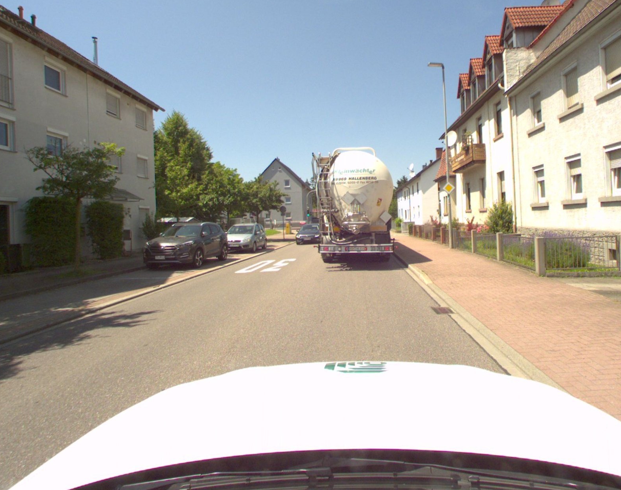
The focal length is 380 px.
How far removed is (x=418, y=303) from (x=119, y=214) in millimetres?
14911

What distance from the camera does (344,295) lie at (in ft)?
26.1

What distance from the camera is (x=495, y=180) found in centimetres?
1837

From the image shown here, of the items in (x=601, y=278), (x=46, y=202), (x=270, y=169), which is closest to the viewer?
(x=601, y=278)

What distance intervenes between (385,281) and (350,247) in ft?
8.01

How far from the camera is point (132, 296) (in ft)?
30.5

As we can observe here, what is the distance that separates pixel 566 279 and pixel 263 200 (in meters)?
26.3

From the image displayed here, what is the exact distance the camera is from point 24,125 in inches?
578

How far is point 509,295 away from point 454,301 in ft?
3.70

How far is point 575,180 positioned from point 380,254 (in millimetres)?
7078

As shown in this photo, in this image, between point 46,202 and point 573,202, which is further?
point 46,202

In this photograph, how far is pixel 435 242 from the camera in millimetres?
20238

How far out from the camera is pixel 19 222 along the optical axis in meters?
14.6

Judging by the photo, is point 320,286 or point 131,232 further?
point 131,232

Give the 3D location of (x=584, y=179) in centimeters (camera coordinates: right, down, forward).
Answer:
(862, -200, 1105)

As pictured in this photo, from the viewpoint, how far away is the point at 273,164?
68.3 meters

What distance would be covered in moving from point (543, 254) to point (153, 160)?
2114 cm

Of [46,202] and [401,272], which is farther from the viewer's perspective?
[46,202]

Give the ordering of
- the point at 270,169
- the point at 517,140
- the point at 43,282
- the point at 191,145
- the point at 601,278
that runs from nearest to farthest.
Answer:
the point at 601,278 → the point at 43,282 → the point at 517,140 → the point at 191,145 → the point at 270,169

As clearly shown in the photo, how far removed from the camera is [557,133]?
487 inches

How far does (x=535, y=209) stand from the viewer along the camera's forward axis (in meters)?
14.4

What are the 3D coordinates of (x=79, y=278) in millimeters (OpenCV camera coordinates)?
(-6444, 902, 11746)

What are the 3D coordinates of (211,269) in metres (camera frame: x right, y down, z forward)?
(-3.40, 0.82, 14.10)
